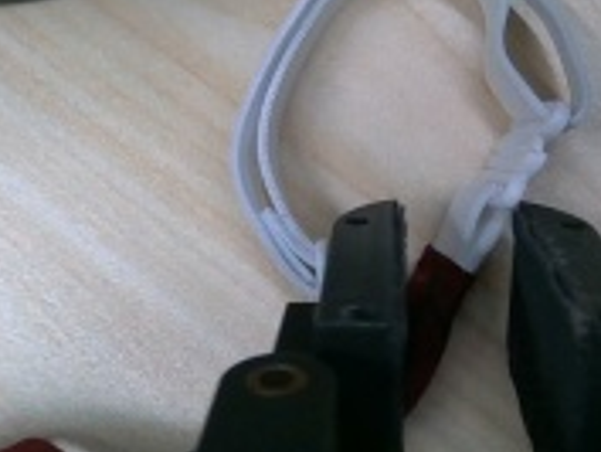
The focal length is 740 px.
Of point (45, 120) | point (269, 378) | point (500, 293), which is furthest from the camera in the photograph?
point (45, 120)

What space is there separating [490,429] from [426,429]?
1.0 cm

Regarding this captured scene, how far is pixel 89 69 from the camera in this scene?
0.121 m

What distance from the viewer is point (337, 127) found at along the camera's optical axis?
0.117 meters

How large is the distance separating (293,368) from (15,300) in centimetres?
6.7

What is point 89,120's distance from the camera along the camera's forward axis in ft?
0.397

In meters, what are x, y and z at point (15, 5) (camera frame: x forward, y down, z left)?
(0.122, -0.035, 0.045)

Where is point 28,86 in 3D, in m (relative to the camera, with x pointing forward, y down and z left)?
(0.122, -0.022, 0.043)

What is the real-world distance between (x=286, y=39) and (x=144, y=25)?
0.076ft

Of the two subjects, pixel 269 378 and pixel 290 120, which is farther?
pixel 290 120

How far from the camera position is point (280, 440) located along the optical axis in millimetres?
63

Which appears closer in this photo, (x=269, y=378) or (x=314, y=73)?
(x=269, y=378)

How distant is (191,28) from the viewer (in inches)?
4.69

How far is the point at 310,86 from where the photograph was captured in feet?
0.385

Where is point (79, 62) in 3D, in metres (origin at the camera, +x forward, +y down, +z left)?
(0.121, -0.026, 0.035)

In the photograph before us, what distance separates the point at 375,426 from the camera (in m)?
0.075

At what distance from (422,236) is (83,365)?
5.7cm

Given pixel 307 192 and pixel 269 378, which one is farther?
pixel 307 192

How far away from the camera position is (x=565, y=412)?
7.3 centimetres

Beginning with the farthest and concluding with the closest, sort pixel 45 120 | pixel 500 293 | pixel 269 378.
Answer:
1. pixel 45 120
2. pixel 500 293
3. pixel 269 378

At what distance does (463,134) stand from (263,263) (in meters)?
0.038

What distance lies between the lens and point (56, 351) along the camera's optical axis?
4.79 inches
